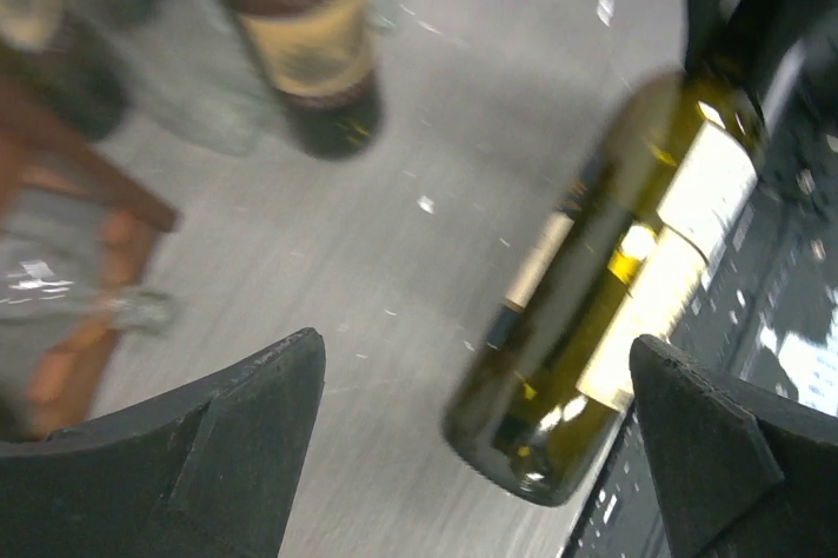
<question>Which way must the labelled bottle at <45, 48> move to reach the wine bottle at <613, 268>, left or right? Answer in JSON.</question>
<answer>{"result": "right"}</answer>
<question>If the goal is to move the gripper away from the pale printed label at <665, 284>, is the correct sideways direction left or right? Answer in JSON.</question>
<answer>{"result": "left"}</answer>
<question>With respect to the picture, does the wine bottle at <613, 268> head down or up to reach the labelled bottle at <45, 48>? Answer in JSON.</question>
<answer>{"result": "up"}</answer>
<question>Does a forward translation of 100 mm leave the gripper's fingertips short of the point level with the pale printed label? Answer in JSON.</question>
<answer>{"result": false}</answer>
